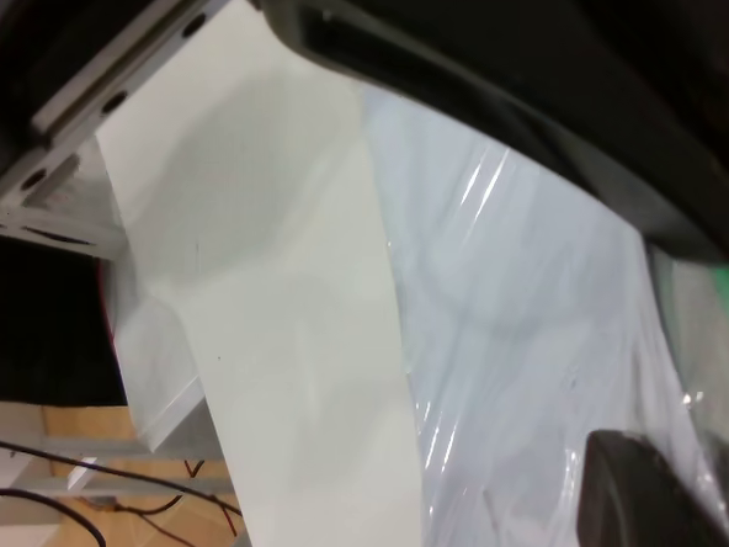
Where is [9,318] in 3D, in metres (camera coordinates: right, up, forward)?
(-0.515, -0.065, 1.090)

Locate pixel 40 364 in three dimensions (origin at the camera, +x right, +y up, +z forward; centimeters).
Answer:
(-49.1, -13.7, 113.7)

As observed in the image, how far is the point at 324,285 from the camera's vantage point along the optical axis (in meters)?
0.398

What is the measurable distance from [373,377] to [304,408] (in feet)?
0.166

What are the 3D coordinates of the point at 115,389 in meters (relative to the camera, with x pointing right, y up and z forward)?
(-0.412, -0.193, 1.238)

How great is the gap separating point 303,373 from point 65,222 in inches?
28.77

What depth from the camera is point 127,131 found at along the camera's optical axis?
59.6 cm

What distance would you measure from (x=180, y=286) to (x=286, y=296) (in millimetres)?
112

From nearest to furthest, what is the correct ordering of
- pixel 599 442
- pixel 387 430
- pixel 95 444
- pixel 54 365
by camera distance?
pixel 599 442 < pixel 387 430 < pixel 95 444 < pixel 54 365

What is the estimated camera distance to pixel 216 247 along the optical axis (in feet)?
1.568

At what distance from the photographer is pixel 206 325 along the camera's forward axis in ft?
1.539

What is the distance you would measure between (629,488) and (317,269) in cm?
31.1

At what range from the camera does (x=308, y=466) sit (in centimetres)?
38.1

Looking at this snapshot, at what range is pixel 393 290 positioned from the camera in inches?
14.31

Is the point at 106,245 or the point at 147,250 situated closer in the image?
the point at 147,250

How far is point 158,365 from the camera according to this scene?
1.057 metres

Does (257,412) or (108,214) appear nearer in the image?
(257,412)

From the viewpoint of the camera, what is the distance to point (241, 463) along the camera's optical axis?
16.47 inches

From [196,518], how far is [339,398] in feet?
4.398

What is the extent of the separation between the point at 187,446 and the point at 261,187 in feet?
2.309

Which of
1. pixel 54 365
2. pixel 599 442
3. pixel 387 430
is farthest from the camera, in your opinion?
pixel 54 365

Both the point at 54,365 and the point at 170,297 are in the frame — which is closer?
the point at 170,297

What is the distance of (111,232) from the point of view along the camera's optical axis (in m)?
1.059
